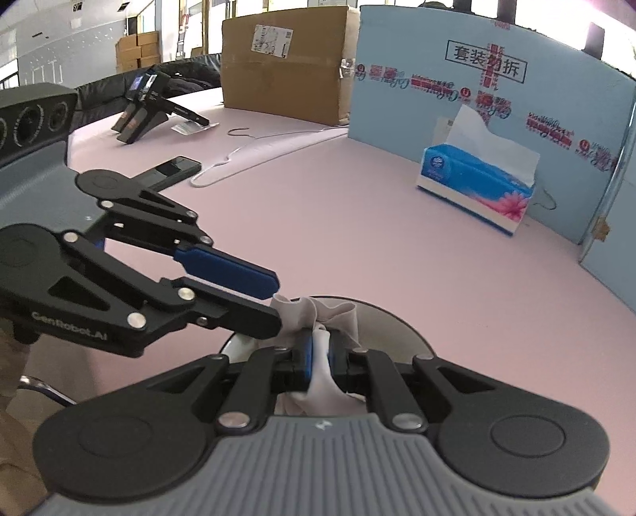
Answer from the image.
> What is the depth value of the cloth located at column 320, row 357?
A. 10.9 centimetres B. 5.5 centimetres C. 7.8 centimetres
A.
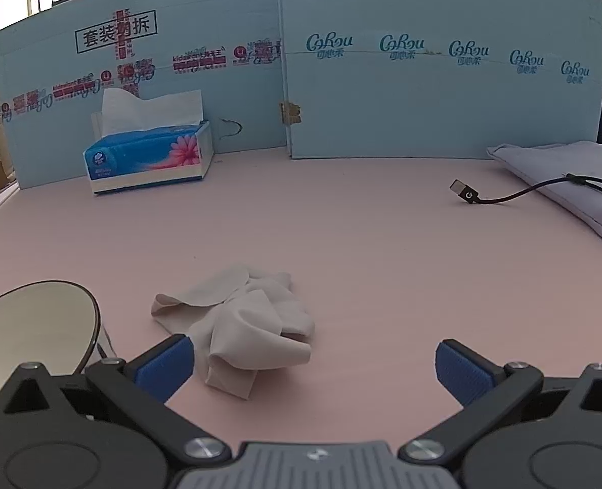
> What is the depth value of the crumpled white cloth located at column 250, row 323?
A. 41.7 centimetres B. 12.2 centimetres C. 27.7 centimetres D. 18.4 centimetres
D.
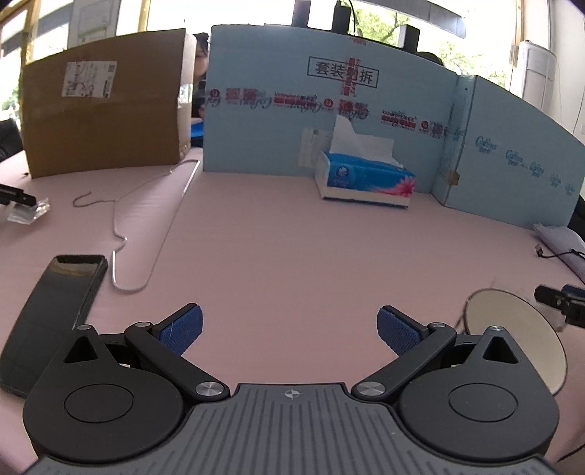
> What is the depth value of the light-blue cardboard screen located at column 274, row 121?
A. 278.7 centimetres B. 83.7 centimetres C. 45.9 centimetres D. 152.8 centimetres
C.
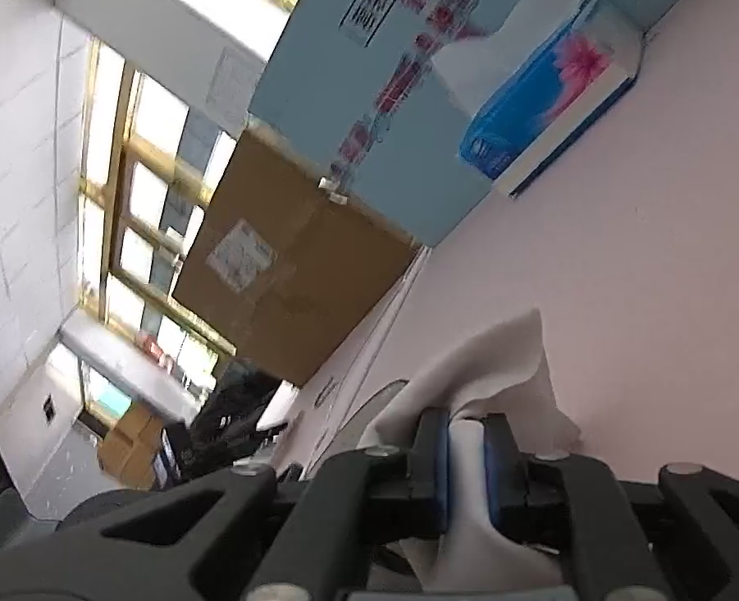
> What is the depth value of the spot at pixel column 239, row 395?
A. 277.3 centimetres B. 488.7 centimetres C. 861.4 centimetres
A.
